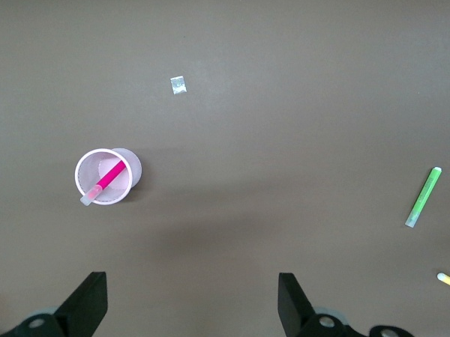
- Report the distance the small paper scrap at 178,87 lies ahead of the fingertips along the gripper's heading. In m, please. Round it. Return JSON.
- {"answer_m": 0.39}
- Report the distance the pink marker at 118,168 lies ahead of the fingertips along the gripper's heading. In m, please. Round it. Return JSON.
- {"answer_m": 0.34}
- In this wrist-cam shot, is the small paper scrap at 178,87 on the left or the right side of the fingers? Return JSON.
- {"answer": "left"}
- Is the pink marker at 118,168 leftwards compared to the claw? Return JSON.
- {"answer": true}
